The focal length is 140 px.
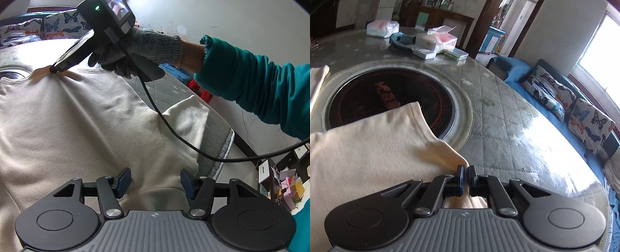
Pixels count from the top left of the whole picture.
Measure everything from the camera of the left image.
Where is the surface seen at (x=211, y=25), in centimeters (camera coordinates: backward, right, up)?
(-152.9, 81.4, 164.3)

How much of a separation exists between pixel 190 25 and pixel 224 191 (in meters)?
2.45

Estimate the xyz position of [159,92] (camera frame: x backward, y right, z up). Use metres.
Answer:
(-0.365, 0.008, 0.114)

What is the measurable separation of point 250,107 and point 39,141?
1.157 ft

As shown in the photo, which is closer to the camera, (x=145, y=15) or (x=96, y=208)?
(x=96, y=208)

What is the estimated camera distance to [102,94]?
9.74 inches

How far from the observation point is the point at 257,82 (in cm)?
19.8

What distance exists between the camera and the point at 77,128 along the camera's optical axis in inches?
6.87

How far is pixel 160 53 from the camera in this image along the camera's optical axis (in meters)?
0.19

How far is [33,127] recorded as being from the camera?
0.456 feet

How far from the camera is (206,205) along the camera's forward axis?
0.06 metres

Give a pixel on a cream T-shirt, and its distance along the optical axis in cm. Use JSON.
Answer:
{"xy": [81, 124], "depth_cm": 18.2}

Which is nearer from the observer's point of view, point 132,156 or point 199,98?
point 132,156

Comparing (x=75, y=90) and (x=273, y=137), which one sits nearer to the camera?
(x=75, y=90)

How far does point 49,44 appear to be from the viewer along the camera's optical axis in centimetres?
32.1

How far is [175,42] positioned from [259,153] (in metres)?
2.28

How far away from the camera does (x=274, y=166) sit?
1.47m

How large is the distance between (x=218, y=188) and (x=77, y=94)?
9.74 inches
